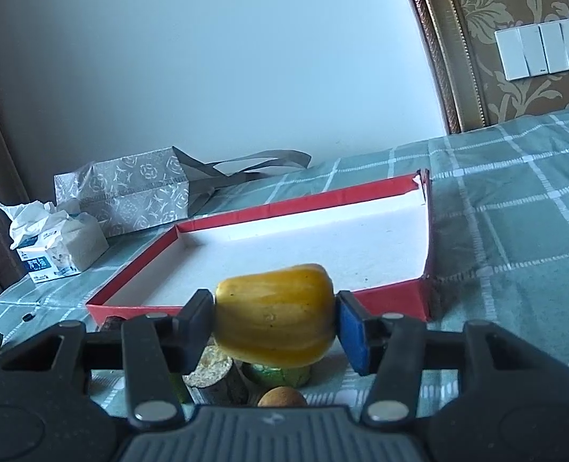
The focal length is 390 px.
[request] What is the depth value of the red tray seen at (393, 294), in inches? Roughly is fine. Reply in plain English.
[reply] In camera coordinates, the red tray seen at (393, 294) has a depth of 9in.
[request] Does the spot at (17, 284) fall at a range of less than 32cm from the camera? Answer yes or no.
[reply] no
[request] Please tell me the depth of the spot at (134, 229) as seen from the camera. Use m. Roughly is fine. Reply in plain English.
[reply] Along the camera's viewing axis, the spot at (134, 229) is 0.62m out.
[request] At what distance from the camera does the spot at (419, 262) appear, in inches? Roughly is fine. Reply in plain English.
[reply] The distance from the camera to the spot at (419, 262) is 12in.
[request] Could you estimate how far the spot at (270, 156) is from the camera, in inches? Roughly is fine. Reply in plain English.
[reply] From where the picture was taken, the spot at (270, 156) is about 26in away.
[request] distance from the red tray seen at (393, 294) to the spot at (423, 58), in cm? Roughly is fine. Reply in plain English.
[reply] From the red tray seen at (393, 294) to the spot at (423, 58) it is 61cm.
